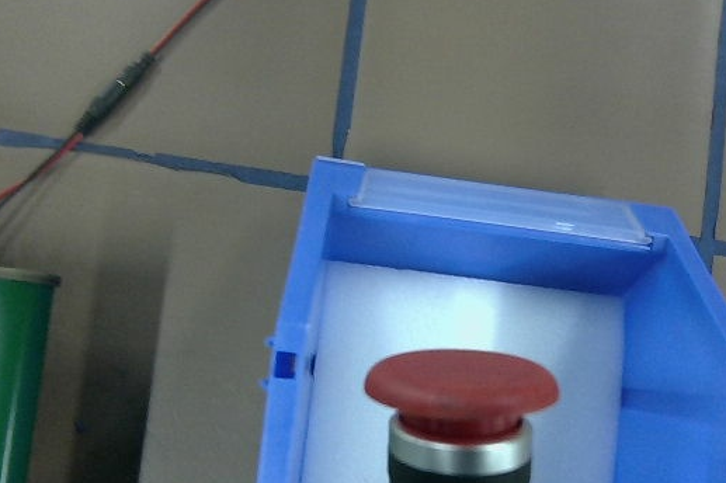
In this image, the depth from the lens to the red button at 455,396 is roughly 13.1 centimeters.
